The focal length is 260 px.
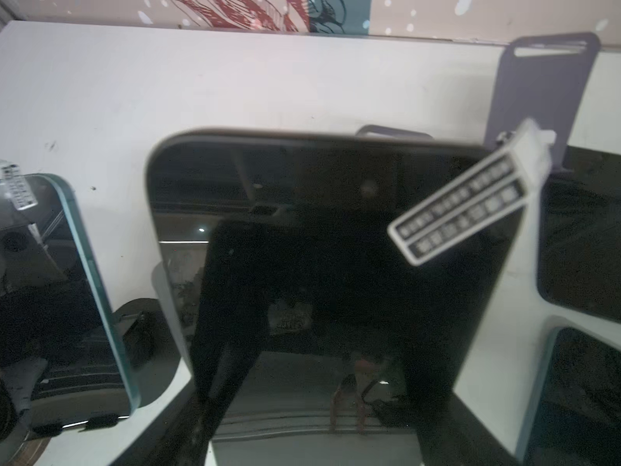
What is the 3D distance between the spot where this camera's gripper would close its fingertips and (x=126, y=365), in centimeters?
13.8

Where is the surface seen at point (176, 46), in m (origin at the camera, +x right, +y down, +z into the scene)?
(-0.194, -0.252, 0.379)

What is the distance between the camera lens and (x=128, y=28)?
40.8cm

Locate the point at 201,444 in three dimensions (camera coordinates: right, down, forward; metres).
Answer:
(-0.029, 0.053, 0.072)

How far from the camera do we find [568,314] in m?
0.21

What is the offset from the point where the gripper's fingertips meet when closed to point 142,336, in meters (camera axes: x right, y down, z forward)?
(-0.144, 0.033, 0.133)

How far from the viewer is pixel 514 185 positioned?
4.3cm

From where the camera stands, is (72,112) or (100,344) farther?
(72,112)

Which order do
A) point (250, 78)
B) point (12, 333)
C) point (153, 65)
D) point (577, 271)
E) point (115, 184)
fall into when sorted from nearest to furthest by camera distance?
point (12, 333) < point (577, 271) < point (115, 184) < point (250, 78) < point (153, 65)

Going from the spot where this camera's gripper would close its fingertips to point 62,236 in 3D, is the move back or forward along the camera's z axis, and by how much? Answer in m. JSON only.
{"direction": "forward", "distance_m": 0.051}

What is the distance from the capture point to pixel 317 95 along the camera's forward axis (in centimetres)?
31.7

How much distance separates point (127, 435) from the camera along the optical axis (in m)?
0.22

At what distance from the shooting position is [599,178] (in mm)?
234

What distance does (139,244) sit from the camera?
274 mm

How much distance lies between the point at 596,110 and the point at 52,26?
0.77 m

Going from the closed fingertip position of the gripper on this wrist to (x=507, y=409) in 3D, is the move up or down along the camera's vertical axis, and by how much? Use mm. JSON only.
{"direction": "down", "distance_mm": 73}

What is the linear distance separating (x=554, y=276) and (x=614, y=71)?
0.833ft

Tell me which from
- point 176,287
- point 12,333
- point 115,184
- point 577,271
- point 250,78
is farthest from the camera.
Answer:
point 250,78

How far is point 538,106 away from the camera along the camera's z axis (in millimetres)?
179

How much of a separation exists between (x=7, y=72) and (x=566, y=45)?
67.6 centimetres

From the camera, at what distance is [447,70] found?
0.31m

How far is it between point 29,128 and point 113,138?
13.0 centimetres

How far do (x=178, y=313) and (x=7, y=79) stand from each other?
58.2 cm

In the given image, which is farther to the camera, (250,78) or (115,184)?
(250,78)

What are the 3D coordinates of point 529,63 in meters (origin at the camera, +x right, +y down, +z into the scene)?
(0.146, -0.105, 0.169)

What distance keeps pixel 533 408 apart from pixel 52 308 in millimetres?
320

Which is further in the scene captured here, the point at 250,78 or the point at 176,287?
the point at 250,78
